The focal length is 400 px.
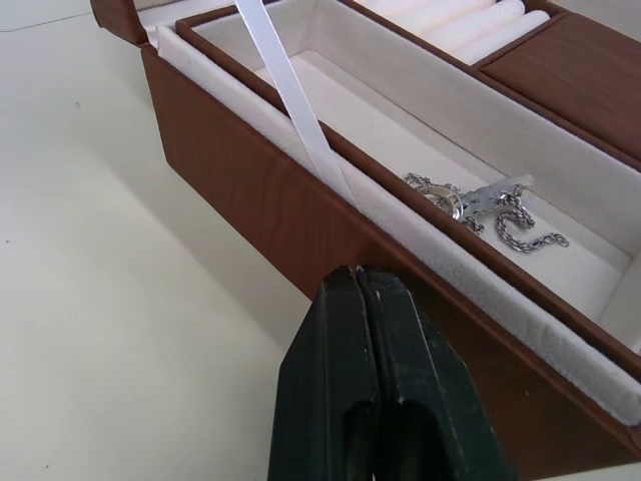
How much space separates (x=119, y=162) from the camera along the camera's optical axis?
16.4 centimetres

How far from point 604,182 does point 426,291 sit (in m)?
0.104

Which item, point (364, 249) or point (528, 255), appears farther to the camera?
point (528, 255)

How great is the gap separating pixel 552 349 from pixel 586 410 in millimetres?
13

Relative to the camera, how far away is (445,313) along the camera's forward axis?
88 millimetres

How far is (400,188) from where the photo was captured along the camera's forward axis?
90mm

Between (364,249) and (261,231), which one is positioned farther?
(261,231)

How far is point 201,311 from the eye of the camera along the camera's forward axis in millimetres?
129

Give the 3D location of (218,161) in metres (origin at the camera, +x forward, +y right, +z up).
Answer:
(0.127, -0.033, 0.025)

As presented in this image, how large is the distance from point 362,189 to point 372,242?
1.2cm

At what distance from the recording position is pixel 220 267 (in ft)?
0.457

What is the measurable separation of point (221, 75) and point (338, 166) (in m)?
0.045

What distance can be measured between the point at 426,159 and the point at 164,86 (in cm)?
10.0

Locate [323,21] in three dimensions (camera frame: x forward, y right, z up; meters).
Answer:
(0.172, 0.001, 0.096)

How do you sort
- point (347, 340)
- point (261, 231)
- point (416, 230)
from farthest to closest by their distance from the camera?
point (261, 231), point (416, 230), point (347, 340)

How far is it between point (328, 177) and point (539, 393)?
0.066 m

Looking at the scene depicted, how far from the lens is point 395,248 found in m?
0.090

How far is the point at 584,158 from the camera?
14.3cm

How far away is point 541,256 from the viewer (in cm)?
14.1

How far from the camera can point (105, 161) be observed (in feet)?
0.536

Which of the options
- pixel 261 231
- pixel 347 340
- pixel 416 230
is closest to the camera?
pixel 347 340

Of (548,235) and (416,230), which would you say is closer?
(416,230)

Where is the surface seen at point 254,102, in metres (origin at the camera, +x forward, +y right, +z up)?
(0.101, -0.017, 0.035)
